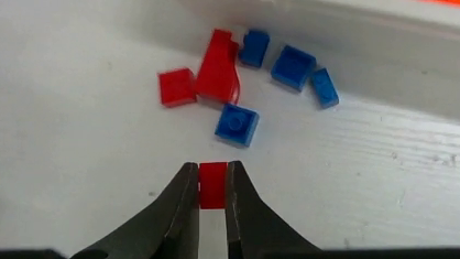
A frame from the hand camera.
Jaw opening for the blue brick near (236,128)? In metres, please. I'd say 0.017 metres.
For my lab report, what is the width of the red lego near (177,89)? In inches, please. About 0.7 inches, judging by the image.
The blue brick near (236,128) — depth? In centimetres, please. Close to 20.0 centimetres.
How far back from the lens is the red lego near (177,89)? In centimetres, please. It's 21.2 centimetres away.
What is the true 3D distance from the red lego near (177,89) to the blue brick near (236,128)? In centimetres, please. ~3.6 centimetres
